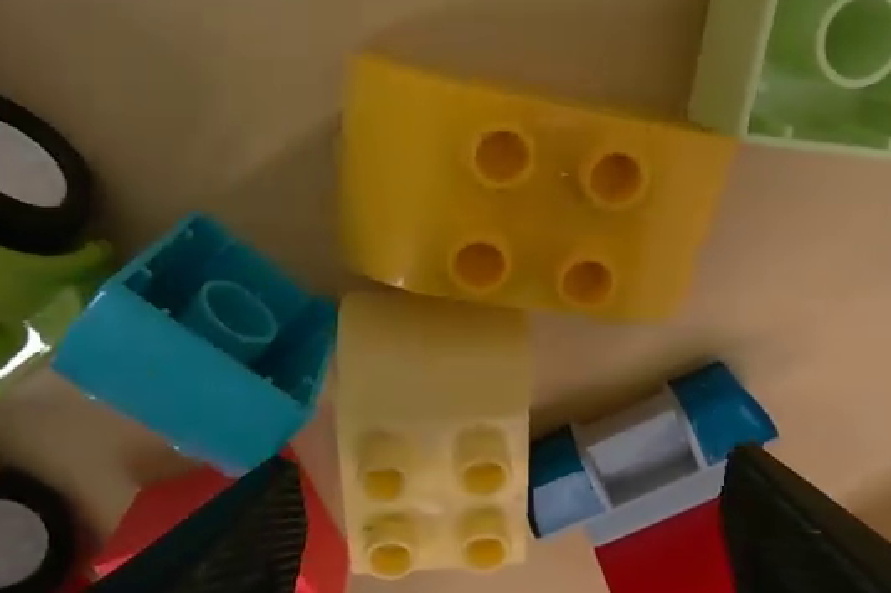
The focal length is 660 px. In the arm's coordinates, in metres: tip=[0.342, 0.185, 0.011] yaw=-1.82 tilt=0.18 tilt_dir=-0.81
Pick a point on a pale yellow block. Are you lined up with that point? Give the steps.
Pale yellow block: pixel (432, 429)
Going straight down, the gripper lands at: (504, 431)
Gap right in the picture ≈ -0.011 m
Gap up in the picture ≈ 0.000 m
Picture right, in the arm's axes = (cos(yaw), sin(yaw)) = (cos(-1.82), sin(-1.82)) = (-0.247, -0.969)
Picture up, in the arm's axes = (-sin(yaw), cos(yaw)) = (0.969, -0.247)
Move = gap right × picture right + gap up × picture up = -0.011 × (-0.247, -0.969) + 0.000 × (0.969, -0.247) = (0.003, 0.011) m
Goal = tip + move = (0.342, 0.185) + (0.003, 0.011) = (0.345, 0.196) m
Length of the move = √(0.003² + 0.011²) = 0.011 m
Lined up (within 0.02 m)? 0.011 < 0.02, so yes
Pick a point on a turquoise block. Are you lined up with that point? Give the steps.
Turquoise block: pixel (211, 337)
Going straight down, the gripper lands at: (504, 431)
Gap right in the picture ≈ -0.043 m
Gap up in the picture ≈ 0.021 m
Picture right, in the arm's axes = (cos(yaw), sin(yaw)) = (cos(-1.82), sin(-1.82)) = (-0.247, -0.969)
Picture up, in the arm's axes = (-sin(yaw), cos(yaw)) = (0.969, -0.247)
Move = gap right × picture right + gap up × picture up = -0.043 × (-0.247, -0.969) + 0.021 × (0.969, -0.247) = (0.031, 0.036) m
Goal = tip + move = (0.342, 0.185) + (0.031, 0.036) = (0.373, 0.221) m
Length of the move = √(0.031² + 0.036²) = 0.048 m
Lined up (within 0.02 m)? 0.048 ≥ 0.02, so no
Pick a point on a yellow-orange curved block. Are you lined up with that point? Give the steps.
Yellow-orange curved block: pixel (530, 191)
Going straight down, the gripper lands at: (504, 431)
Gap right in the picture ≈ 0.004 m
Gap up in the picture ≈ 0.040 m
Picture right, in the arm's axes = (cos(yaw), sin(yaw)) = (cos(-1.82), sin(-1.82)) = (-0.247, -0.969)
Picture up, in the arm's axes = (-sin(yaw), cos(yaw)) = (0.969, -0.247)
Move = gap right × picture right + gap up × picture up = 0.004 × (-0.247, -0.969) + 0.040 × (0.969, -0.247) = (0.038, -0.014) m
Goal = tip + move = (0.342, 0.185) + (0.038, -0.014) = (0.380, 0.171) m
Length of the move = √(0.038² + (-0.014)²) = 0.040 m
Lined up (within 0.02 m)? 0.040 ≥ 0.02, so no
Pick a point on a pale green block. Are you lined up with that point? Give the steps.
Pale green block: pixel (865, 30)
Going straight down, the gripper lands at: (504, 431)
Gap right in the picture ≈ 0.052 m
Gap up in the picture ≈ 0.063 m
Picture right, in the arm's axes = (cos(yaw), sin(yaw)) = (cos(-1.82), sin(-1.82)) = (-0.247, -0.969)
Picture up, in the arm's axes = (-sin(yaw), cos(yaw)) = (0.969, -0.247)
Move = gap right × picture right + gap up × picture up = 0.052 × (-0.247, -0.969) + 0.063 × (0.969, -0.247) = (0.048, -0.066) m
Goal = tip + move = (0.342, 0.185) + (0.048, -0.066) = (0.390, 0.119) m
Length of the move = √(0.048² + (-0.066)²) = 0.082 m
Lined up (within 0.02 m)? 0.082 ≥ 0.02, so no
